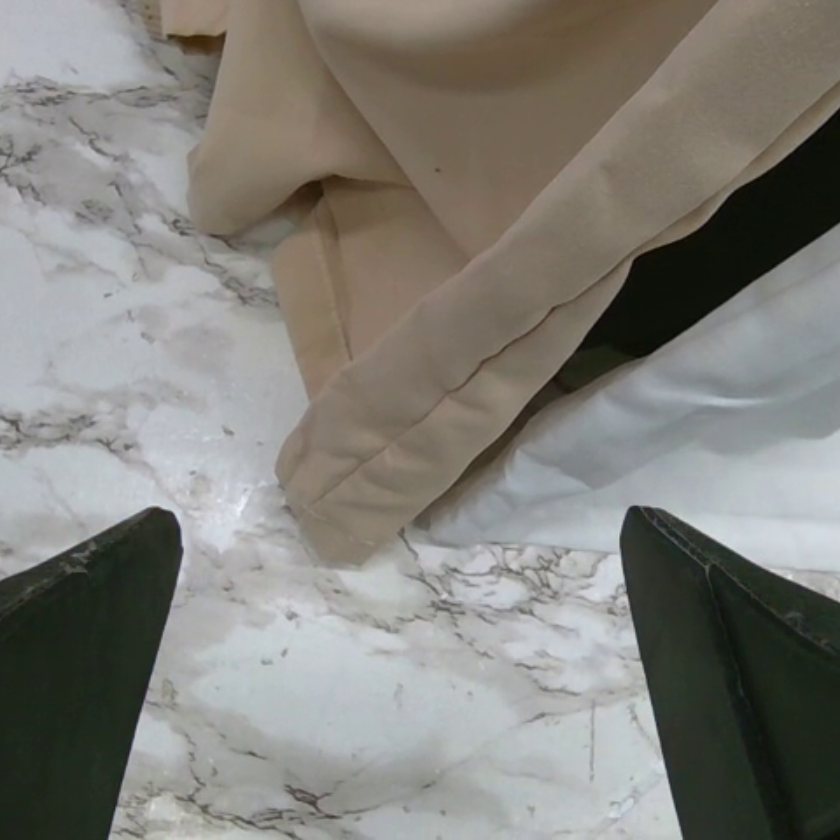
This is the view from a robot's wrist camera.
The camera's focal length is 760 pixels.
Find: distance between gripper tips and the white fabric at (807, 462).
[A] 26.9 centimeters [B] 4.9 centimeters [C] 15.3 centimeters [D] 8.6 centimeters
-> A
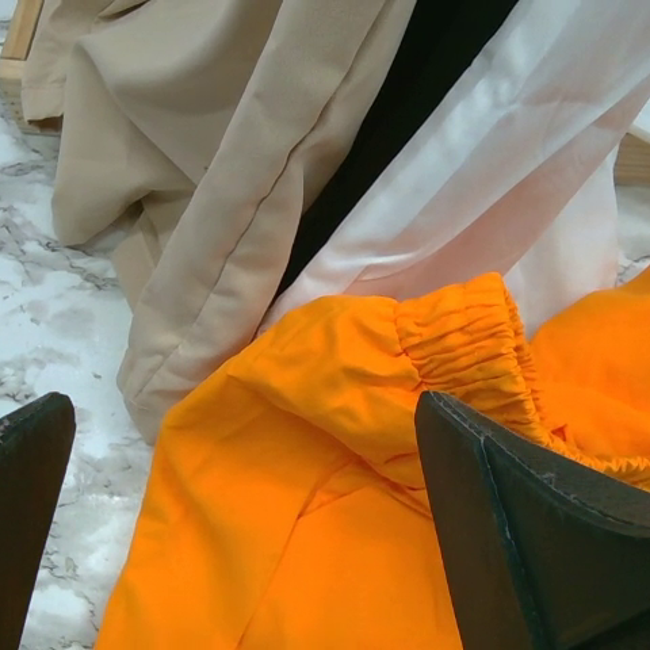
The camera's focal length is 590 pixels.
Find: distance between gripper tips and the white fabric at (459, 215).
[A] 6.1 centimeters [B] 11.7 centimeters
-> B
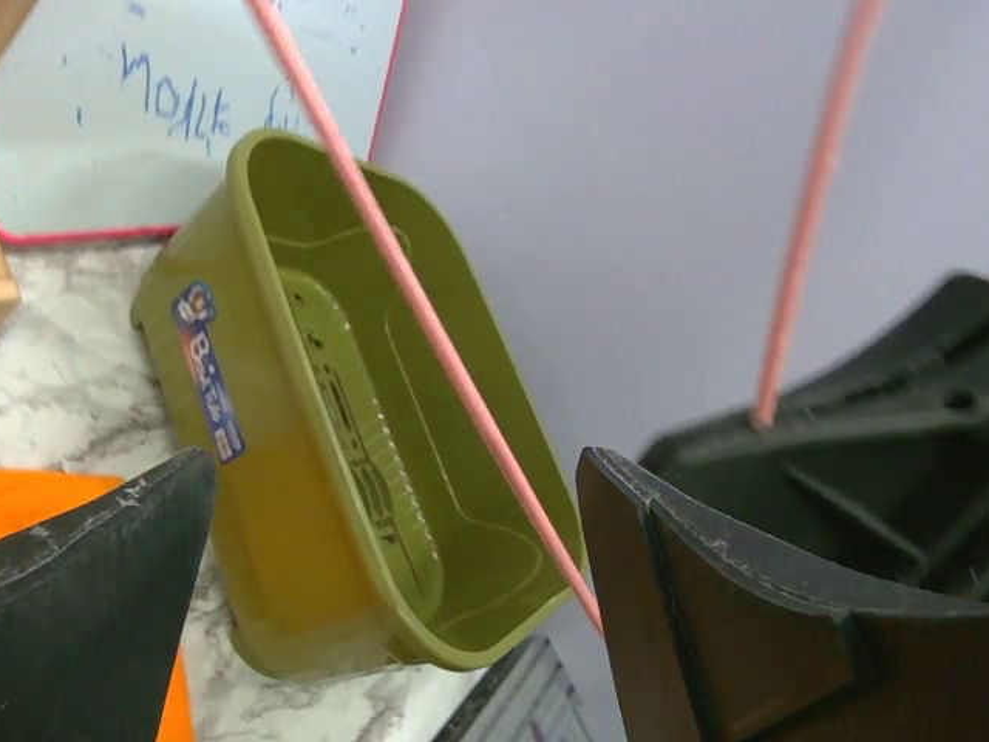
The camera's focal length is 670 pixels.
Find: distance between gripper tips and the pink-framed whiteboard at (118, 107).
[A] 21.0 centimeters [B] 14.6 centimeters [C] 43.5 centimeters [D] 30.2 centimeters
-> C
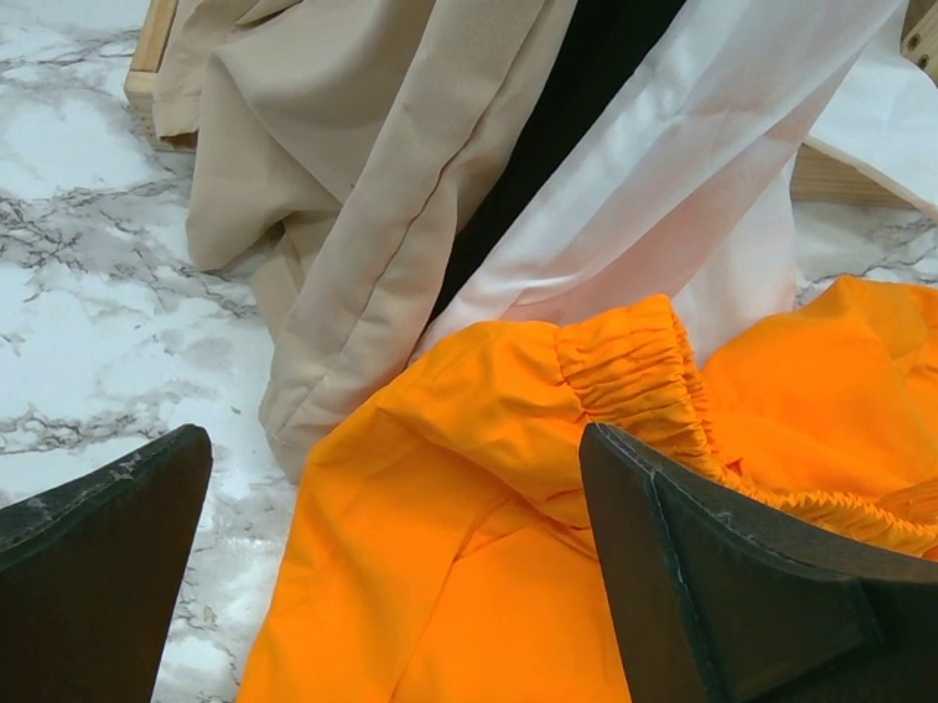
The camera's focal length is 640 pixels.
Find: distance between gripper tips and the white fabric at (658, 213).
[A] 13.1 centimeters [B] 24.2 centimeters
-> A
